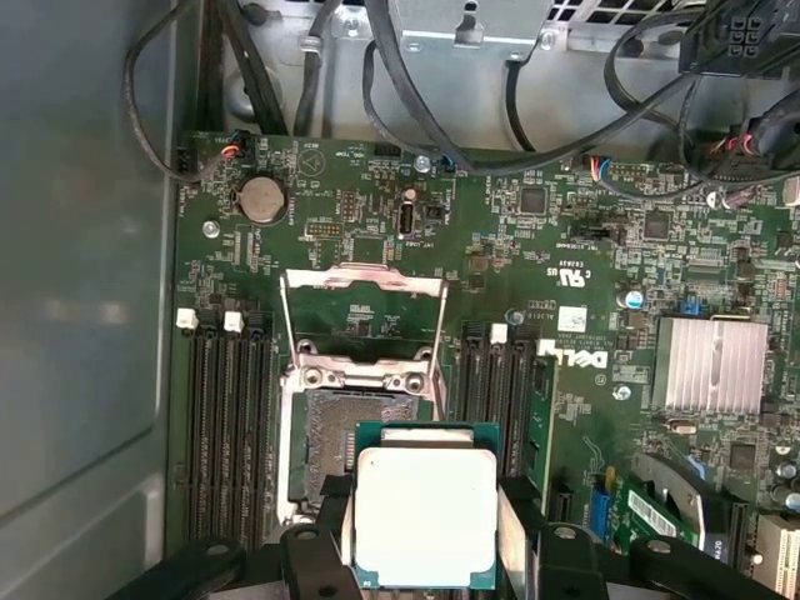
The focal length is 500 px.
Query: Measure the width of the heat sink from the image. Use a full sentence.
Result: The real-world width of the heat sink is close to 4.7 centimetres.
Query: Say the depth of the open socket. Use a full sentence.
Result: The photo places the open socket at a depth of 22.9 centimetres.
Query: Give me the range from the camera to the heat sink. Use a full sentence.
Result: Along the camera's viewing axis, the heat sink is 22.5 centimetres out.
